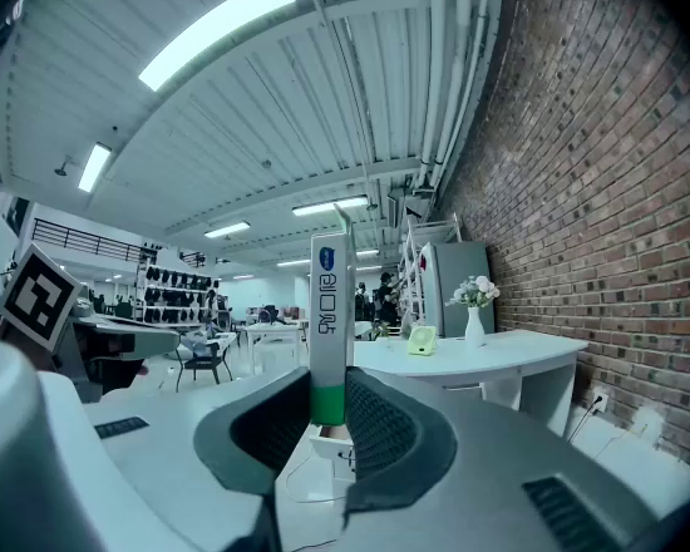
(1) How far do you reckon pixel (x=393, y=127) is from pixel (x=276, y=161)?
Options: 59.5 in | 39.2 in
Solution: 59.5 in
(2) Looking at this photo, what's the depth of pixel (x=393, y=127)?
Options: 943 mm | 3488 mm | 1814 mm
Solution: 1814 mm
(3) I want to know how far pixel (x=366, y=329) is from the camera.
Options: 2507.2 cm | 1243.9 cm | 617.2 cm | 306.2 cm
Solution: 306.2 cm
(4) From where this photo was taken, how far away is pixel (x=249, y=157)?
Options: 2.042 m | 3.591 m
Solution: 2.042 m
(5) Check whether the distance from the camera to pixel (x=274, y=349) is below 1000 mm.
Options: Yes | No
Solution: No
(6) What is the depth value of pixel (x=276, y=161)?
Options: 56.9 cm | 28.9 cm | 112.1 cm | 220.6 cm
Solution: 220.6 cm
